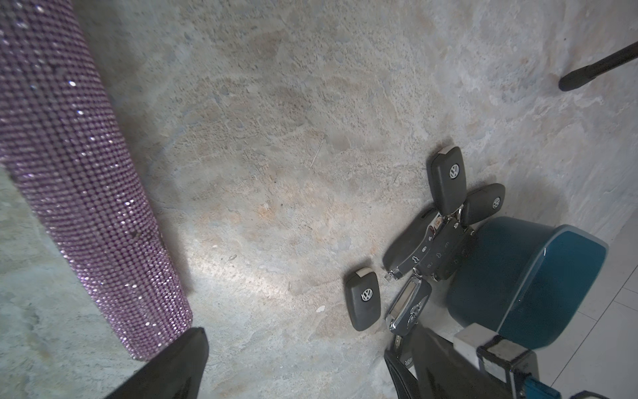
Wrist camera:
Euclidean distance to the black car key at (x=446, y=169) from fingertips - 18.3 cm.
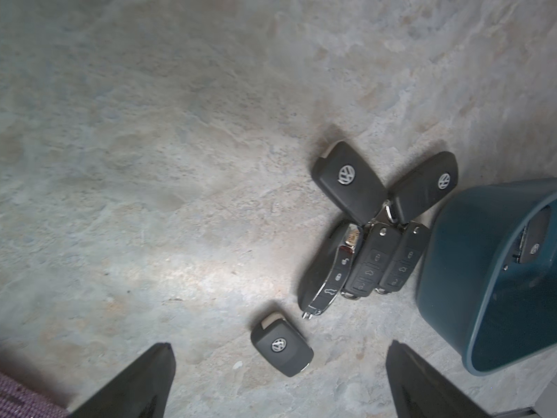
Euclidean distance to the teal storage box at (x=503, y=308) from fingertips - 34.6 cm.
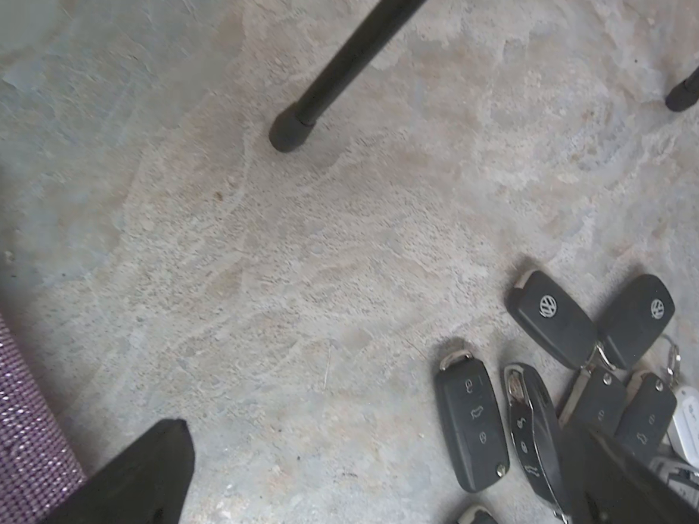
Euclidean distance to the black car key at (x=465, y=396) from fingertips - 14.4 cm.
